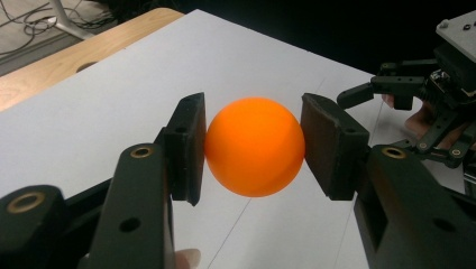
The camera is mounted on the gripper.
Can you tell whether the orange ball is broader than 1 inch? Write 1 for yes and 0 for no.

1

Along the viewing direction, how far away is the orange ball?

3.9 inches

